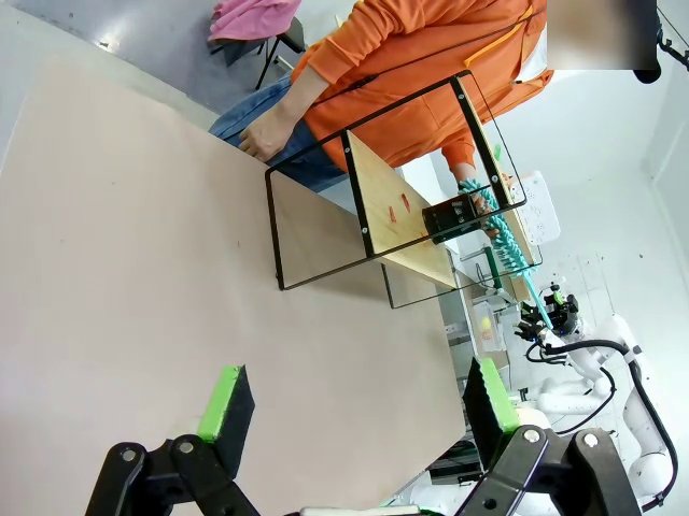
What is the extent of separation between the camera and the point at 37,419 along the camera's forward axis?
0.706 feet

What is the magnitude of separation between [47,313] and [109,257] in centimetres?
9.1

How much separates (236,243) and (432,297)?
2.804 ft

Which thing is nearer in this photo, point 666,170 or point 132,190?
point 132,190

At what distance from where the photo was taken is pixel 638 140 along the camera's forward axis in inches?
101.39

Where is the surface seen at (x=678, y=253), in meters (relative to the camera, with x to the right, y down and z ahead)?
(2.891, -0.219, 2.579)

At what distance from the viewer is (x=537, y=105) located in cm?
224.4

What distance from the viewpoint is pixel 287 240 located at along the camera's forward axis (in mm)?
623

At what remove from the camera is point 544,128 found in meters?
2.44

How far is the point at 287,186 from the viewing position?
2.216ft

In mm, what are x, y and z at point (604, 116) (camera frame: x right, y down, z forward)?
(1904, -1219, 2331)

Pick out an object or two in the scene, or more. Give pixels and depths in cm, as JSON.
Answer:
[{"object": "shelf", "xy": [398, 210], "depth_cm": 63.2}]

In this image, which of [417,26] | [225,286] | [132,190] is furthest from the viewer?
[417,26]

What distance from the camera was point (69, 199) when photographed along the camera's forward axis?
301mm

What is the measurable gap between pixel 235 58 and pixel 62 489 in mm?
2349

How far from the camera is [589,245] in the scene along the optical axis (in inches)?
119.46

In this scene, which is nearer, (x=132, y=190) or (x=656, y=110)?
(x=132, y=190)

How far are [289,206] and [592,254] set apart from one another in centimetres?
324.9
